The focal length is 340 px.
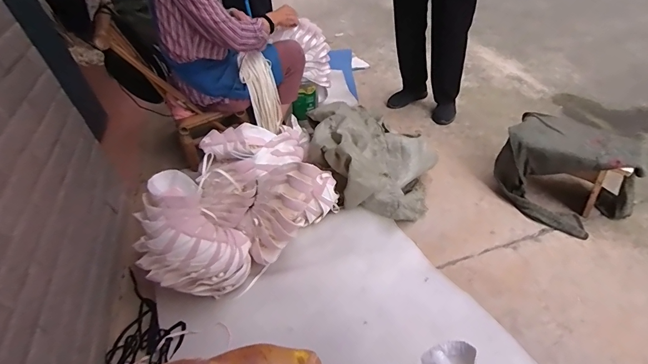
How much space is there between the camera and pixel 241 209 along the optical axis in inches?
41.66

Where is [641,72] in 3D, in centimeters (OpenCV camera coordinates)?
(188.2, -64.8, 203.4)

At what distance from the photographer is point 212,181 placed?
101.4cm

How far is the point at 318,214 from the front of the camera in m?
1.15

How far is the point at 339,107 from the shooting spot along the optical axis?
4.243 feet

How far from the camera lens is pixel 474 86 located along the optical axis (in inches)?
76.34

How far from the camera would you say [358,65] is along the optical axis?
7.262 ft

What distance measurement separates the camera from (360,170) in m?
1.06

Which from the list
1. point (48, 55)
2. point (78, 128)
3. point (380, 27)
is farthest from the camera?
point (380, 27)

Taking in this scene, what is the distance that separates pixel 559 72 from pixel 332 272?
1.96 meters

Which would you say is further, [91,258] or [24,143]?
[91,258]

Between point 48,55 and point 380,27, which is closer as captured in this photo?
point 48,55

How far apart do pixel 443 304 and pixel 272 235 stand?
55.4 cm

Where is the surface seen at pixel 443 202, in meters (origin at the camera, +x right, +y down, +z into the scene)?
(0.453, 0.077, 1.297)

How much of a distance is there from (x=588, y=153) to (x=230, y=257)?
1.17 meters

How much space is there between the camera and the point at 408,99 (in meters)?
1.84

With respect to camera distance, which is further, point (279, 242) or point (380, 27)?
point (380, 27)

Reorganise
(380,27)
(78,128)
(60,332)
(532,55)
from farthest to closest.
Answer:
(380,27) > (532,55) > (78,128) > (60,332)

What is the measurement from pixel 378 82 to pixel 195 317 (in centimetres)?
160.0

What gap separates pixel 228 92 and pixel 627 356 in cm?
146.6

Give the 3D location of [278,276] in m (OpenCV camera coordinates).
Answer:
(-0.141, 0.292, 1.055)

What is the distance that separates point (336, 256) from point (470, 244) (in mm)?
461

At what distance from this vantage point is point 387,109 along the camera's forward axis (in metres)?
1.80
